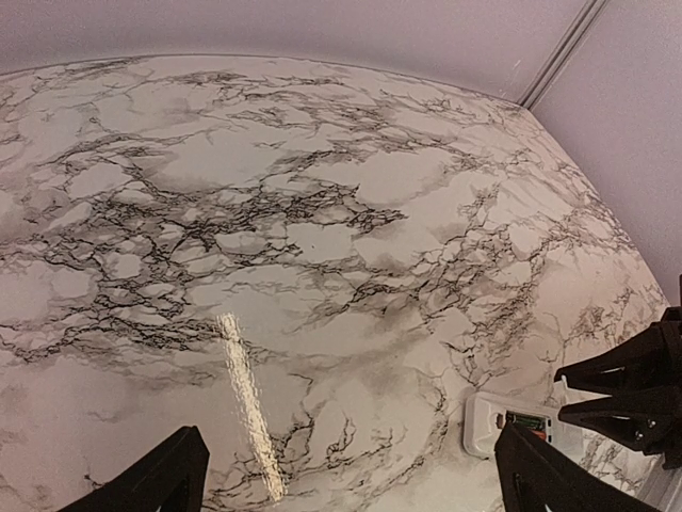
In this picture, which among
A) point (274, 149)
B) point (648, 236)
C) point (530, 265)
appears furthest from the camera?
point (648, 236)

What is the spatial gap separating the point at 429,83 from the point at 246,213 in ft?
1.58

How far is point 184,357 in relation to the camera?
0.684 feet

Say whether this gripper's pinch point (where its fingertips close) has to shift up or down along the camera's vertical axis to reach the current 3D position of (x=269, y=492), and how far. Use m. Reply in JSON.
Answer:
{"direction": "down", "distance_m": 0.081}

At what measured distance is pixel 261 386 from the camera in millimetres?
216

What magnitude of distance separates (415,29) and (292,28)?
222mm

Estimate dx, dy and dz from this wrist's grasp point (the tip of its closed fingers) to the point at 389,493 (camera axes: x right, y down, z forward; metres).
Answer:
(0.026, 0.095, 0.107)

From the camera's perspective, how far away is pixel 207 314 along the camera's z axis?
23.0 cm

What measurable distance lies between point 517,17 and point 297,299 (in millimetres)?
717

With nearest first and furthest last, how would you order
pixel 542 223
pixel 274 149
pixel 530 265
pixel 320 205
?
pixel 320 205 → pixel 274 149 → pixel 530 265 → pixel 542 223

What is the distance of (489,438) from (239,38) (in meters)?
0.58

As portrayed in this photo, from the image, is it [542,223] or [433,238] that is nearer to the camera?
[433,238]

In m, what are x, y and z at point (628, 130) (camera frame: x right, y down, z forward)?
(0.599, -0.283, 0.571)

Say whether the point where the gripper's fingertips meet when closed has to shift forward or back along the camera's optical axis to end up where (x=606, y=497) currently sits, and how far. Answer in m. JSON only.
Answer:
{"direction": "back", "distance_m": 0.045}

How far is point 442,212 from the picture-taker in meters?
0.38

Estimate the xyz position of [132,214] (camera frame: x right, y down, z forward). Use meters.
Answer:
(-0.171, -0.039, 0.250)

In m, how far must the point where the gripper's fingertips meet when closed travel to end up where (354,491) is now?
0.14

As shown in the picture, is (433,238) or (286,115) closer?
(433,238)

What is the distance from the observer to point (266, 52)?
0.49 m

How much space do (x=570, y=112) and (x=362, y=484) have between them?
34.18 inches

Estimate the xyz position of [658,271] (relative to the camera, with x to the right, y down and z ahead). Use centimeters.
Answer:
(62.8, 1.6, 54.1)

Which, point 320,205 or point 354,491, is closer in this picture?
point 354,491

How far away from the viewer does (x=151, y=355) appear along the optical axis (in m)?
0.20

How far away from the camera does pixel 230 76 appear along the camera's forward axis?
0.40m

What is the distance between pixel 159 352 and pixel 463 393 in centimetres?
22.3

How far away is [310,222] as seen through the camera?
1.007 ft

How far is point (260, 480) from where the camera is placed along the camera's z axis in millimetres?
182
